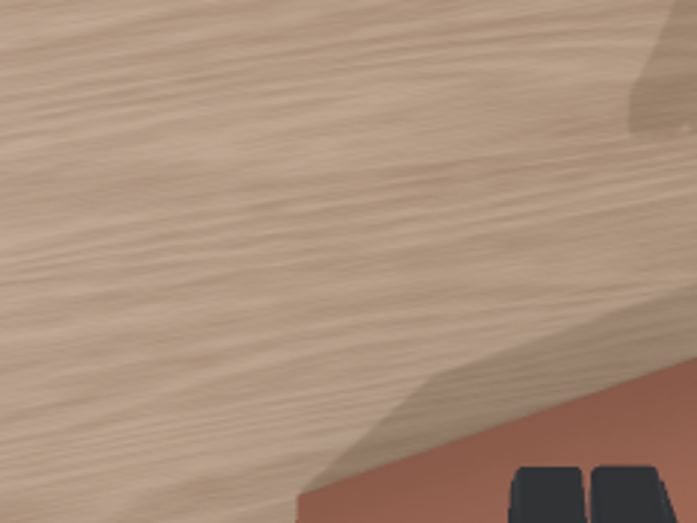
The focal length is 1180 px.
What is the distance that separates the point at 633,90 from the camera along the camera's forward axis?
0.633ft

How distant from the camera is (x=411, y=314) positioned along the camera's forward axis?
0.211m

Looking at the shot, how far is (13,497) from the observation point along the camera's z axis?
0.228 meters

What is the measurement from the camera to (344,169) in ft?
0.654

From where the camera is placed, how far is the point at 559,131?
0.644ft

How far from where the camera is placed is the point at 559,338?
21.4 cm

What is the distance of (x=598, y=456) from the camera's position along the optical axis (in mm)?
201

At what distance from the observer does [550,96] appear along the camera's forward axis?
7.62 inches
